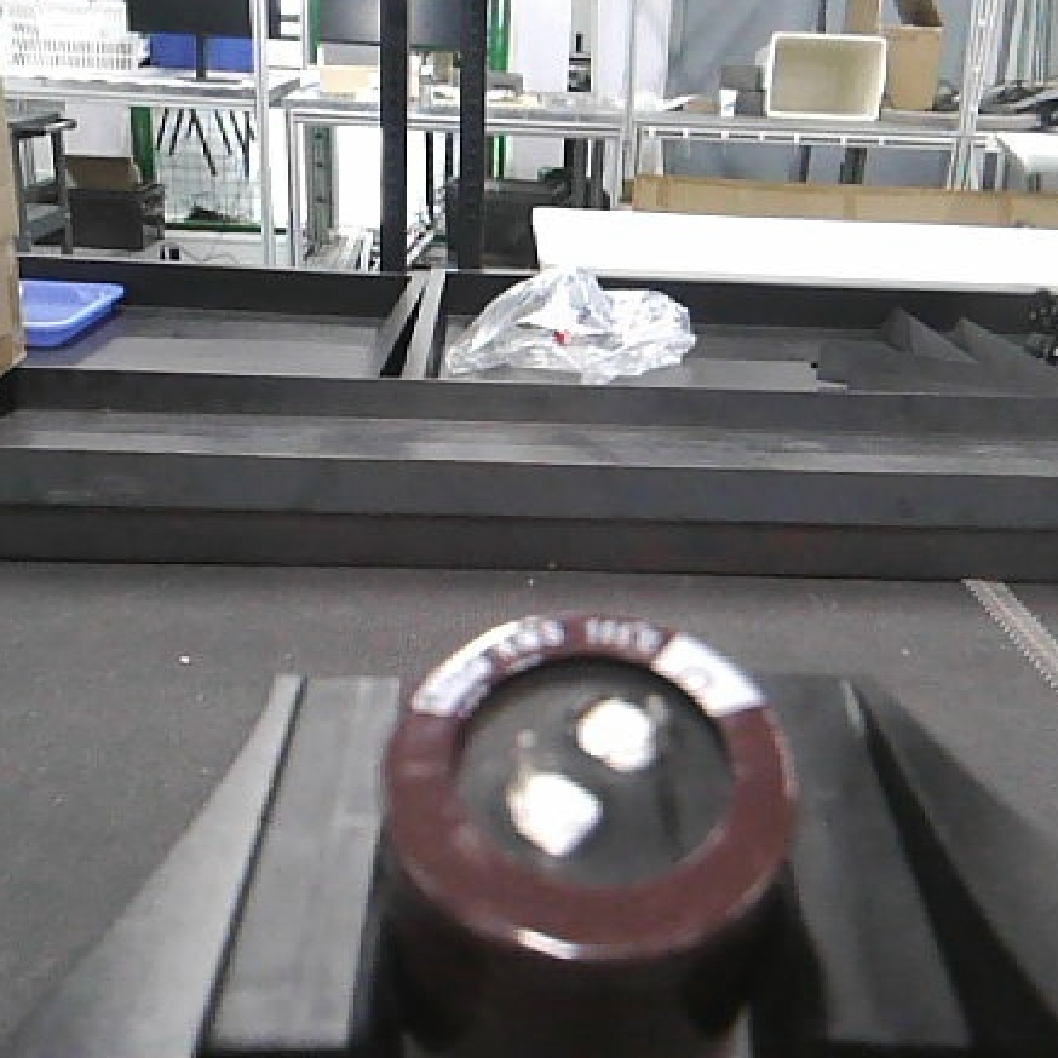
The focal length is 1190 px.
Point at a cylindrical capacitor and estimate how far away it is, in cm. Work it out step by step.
Position in the image: (589, 768)
Edge pixels: (388, 836), (790, 836)
Size in the image = 790 - 388 = 402 px
Actual size ~ 2.8 cm
Depth = focal length * actual size / size in the image = 1190 * 2.8 / 402 = 8.3 cm
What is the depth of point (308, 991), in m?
0.077
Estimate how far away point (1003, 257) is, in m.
2.100
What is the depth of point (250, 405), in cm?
104.0
